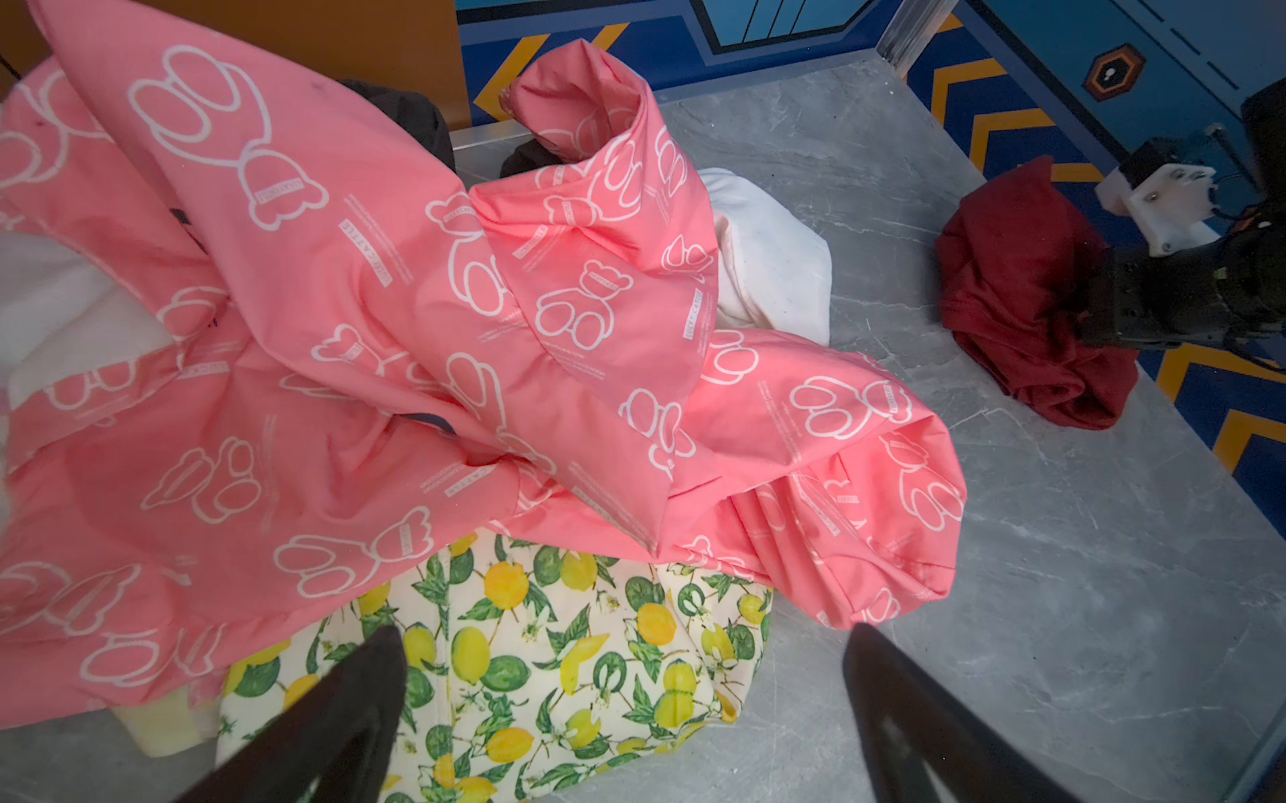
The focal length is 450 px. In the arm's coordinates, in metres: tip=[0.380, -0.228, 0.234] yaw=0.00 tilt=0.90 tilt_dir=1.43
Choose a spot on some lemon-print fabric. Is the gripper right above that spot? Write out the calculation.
Lemon-print fabric: pixel (578, 659)
Where the gripper would land: (571, 627)
Offset right in the picture ≈ 0.005 m
Offset up in the picture ≈ -0.015 m
Picture right, in the arm's axes = (cos(yaw), sin(yaw)) = (cos(0.00), sin(0.00)) = (1.000, 0.000)
Picture up, in the arm's axes = (-sin(yaw), cos(yaw)) = (0.000, 1.000)
Move = offset right * picture right + offset up * picture up = 0.005 * (1.000, 0.000) + (-0.015) * (0.000, 1.000) = (0.005, -0.015) m
Target = tip + move = (0.380, -0.228) + (0.005, -0.015) = (0.385, -0.243) m
Distance to move = sqrt(0.005^2 + (-0.015)^2) = 0.016 m
Lined up (within 0.02 m)? 0.016 < 0.02, so yes
